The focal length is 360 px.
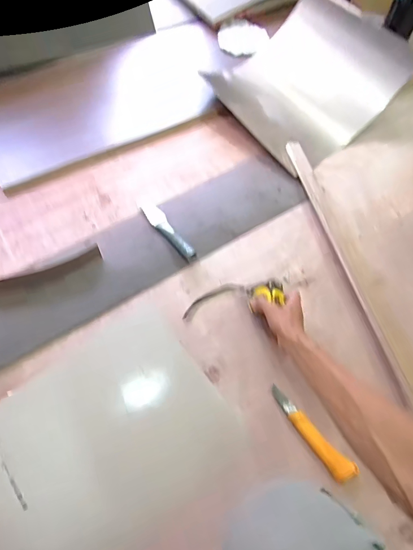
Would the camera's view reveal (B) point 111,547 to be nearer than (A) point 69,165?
Yes

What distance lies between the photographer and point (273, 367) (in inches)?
27.60

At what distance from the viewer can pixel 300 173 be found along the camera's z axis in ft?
2.98

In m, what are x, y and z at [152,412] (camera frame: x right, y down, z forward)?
(-0.097, 0.246, 0.647)

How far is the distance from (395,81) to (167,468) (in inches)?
41.16

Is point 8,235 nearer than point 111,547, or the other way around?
point 111,547

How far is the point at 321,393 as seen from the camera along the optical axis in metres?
0.52

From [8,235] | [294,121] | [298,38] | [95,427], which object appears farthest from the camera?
[298,38]

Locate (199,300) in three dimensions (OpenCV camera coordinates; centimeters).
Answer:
(-1.5, 5.3, 74.7)

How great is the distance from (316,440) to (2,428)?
536 mm

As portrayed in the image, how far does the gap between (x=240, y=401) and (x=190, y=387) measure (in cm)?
9.5

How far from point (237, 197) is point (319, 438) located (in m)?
0.55

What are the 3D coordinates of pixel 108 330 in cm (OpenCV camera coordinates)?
(-19.3, 10.9, 70.7)

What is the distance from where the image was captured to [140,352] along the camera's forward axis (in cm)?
68.8

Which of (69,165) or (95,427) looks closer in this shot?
(95,427)

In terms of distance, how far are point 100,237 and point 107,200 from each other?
11.5 cm

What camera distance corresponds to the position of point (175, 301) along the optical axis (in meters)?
0.74

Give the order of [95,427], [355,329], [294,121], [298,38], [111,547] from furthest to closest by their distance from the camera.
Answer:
[298,38]
[294,121]
[355,329]
[95,427]
[111,547]

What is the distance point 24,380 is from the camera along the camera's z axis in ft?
2.16

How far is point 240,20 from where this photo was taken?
1.18 meters

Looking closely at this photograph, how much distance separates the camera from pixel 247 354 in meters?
0.69

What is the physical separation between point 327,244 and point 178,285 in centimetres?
35.0

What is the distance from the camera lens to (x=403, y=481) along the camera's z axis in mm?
371
